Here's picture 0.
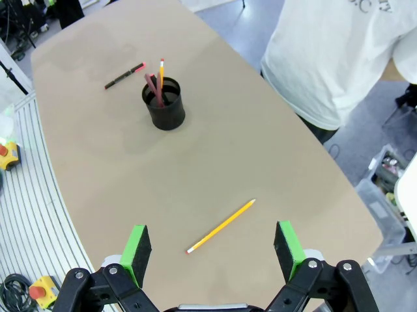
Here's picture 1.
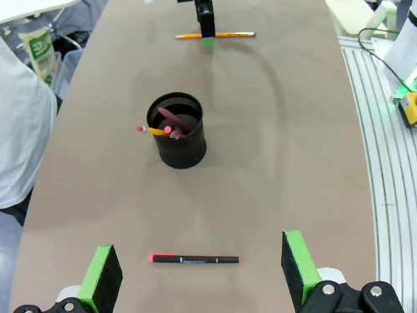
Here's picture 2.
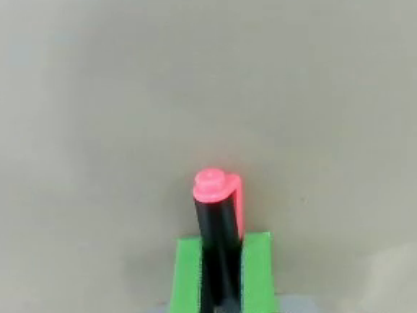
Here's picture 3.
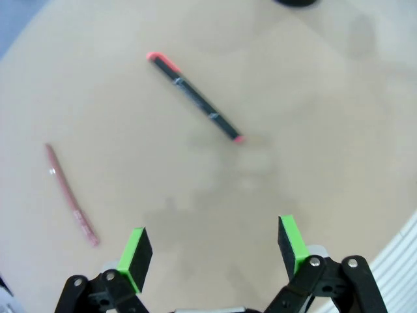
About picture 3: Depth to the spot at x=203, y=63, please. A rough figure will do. ~24 centimeters.
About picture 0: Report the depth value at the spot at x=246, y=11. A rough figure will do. ~210 centimeters.
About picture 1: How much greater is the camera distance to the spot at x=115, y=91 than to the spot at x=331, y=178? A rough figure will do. ~11 centimeters.
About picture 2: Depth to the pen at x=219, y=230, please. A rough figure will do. ~14 centimeters.
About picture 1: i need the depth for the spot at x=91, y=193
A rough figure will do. ~49 centimeters.
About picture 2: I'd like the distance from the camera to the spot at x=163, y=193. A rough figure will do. ~15 centimeters.
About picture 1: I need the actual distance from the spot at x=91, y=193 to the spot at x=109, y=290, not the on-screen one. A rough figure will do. ~39 centimeters.
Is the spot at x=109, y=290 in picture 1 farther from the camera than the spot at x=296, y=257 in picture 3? Yep.
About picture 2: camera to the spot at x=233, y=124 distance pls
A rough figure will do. ~14 centimeters.
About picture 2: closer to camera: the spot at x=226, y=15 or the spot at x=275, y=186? The spot at x=226, y=15.
